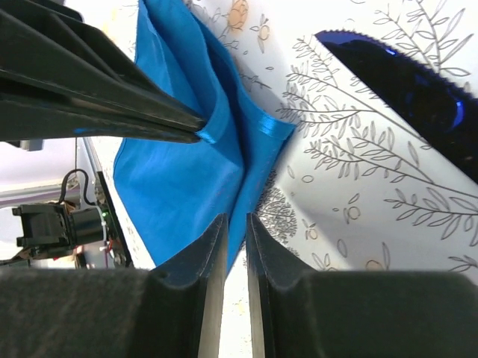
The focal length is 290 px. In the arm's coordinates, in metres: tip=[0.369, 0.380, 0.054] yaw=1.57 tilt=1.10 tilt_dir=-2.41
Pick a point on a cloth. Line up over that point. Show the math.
Cloth: pixel (173, 186)
Going straight down, the gripper lands at: (286, 209)
Error right in the image ≈ -0.137 m
Error up in the image ≈ -0.003 m
Image right, in the arm's axes = (cos(yaw), sin(yaw)) = (cos(1.57), sin(1.57)) = (0.001, 1.000)
Image up, in the arm's axes = (-sin(yaw), cos(yaw)) = (-1.000, 0.001)
Move = error right × image right + error up × image up = -0.137 × (0.001, 1.000) + (-0.003) × (-1.000, 0.001) = (0.003, -0.137) m
Target = tip + move = (0.369, 0.380) + (0.003, -0.137) = (0.372, 0.243) m
Length of the move = √(0.003² + (-0.137)²) = 0.137 m
Lined up already (within 0.02 m)? 0.137 ≥ 0.02, so no
